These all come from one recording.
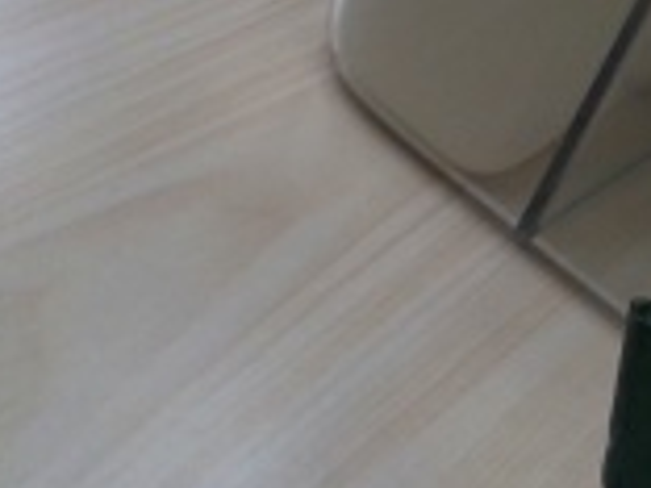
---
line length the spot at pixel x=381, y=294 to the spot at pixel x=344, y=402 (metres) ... 0.03
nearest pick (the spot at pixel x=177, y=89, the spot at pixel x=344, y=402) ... spot at pixel x=344, y=402
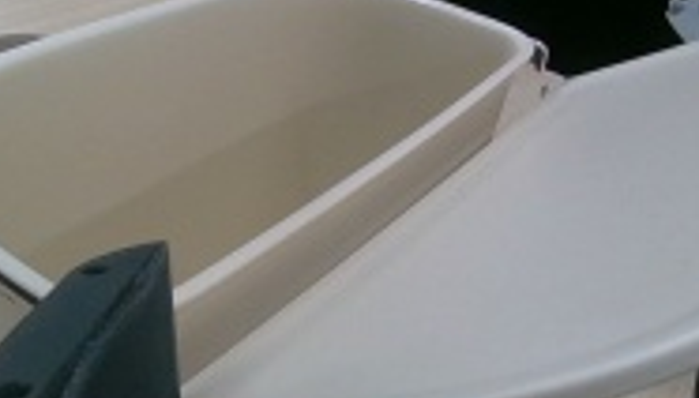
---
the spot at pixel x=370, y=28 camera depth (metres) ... 0.24
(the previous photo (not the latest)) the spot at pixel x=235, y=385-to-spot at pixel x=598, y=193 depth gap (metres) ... 0.05
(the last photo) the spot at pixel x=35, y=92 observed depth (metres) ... 0.17
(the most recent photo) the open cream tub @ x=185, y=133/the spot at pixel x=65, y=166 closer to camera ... spot at pixel x=65, y=166
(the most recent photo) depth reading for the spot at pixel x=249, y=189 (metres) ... 0.24
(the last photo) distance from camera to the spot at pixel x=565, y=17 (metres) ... 0.87
